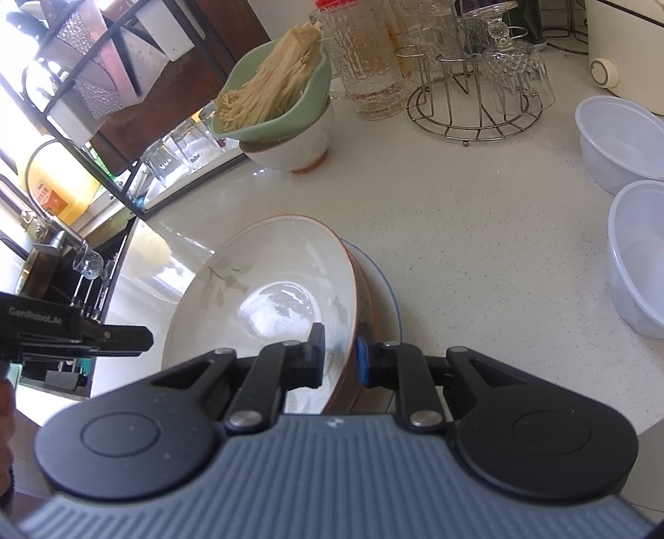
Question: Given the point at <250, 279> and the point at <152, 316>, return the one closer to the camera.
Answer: the point at <250, 279>

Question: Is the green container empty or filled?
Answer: Filled, with pale sticks

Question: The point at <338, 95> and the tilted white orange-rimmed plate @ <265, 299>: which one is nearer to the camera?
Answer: the tilted white orange-rimmed plate @ <265, 299>

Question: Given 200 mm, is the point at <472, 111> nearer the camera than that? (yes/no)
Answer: no

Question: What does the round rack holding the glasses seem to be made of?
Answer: It seems to be made of metal wire.

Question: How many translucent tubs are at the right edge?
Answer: Two

